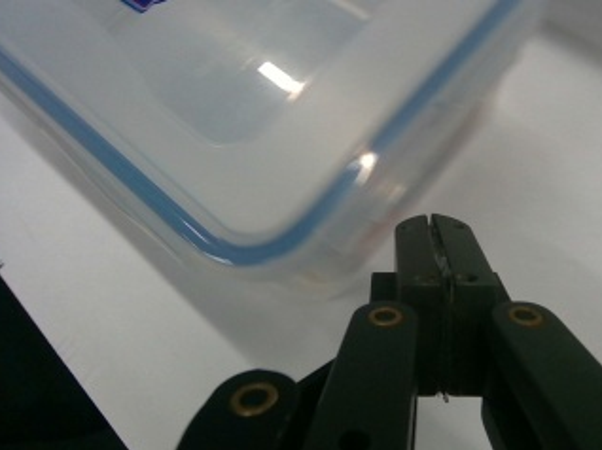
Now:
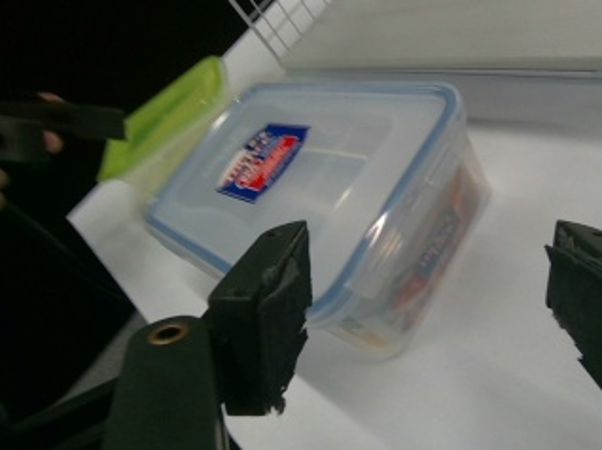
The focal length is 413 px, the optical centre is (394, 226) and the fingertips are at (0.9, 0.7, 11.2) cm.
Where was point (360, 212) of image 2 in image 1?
[341, 119]
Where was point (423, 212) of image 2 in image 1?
[433, 146]
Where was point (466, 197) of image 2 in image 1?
[474, 118]
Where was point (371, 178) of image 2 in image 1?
[368, 62]
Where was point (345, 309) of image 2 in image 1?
[310, 265]
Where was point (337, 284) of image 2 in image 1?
[301, 228]
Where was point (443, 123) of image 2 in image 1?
[500, 15]
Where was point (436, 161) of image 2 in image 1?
[473, 78]
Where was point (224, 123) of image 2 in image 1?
out of view
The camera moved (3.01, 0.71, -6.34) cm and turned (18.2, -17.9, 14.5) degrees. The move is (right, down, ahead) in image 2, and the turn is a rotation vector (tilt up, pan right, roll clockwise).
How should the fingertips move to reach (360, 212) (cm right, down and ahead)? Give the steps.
Match in image 1: (341, 119)
Lens distortion: small
Without the rotation = (341, 119) rotated by (-18.2, 17.9, -14.5) degrees = (462, 252)
Shift in x = 462 - 360 = 102 px
Pixels from centre = 462 - 394 = 68 px
Depth = (focal length * move right - pixels from centre * move ahead) / shift = (413 * 3.01 - 68 * (-6.34)) / 102 = (1243.13 - (-431.12)) / 102 = 1674.25 / 102 = 16.4 cm
Right of the camera = (x - centre x) * depth / focal length = (360 - 394) * 16.4 / 413 = -1.4 cm
Down from the camera = (y - centre y) * depth / focal length = (212 - 226) * 16.4 / 413 = -0.6 cm
Offset = (right, down, depth) - fingertips = (-1.4, -0.6, 16.4) - (0.9, 0.7, 11.2) = (-2.3, -1.3, 5.2) cm
Between the fingers? no
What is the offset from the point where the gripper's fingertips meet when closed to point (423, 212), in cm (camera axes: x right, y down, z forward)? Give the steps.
Match in image 1: (433, 146)
Lens distortion: small
Without the rotation = (433, 146) rotated by (-18.2, 17.9, -14.5) degrees = (563, 252)
Shift in x = 563 - 423 = 140 px
Pixels from centre = 563 - 394 = 169 px
Depth = (focal length * move right - pixels from centre * move ahead) / shift = (413 * 3.01 - 169 * (-6.34)) / 140 = (1243.13 - (-1071.46)) / 140 = 2314.59 / 140 = 16.5 cm
Right of the camera = (x - centre x) * depth / focal length = (423 - 394) * 16.5 / 413 = 1.2 cm
Down from the camera = (y - centre y) * depth / focal length = (212 - 226) * 16.5 / 413 = -0.6 cm
Offset = (right, down, depth) - fingertips = (1.2, -0.6, 16.5) - (0.9, 0.7, 11.2) = (0.3, -1.3, 5.3) cm
Between the fingers? no
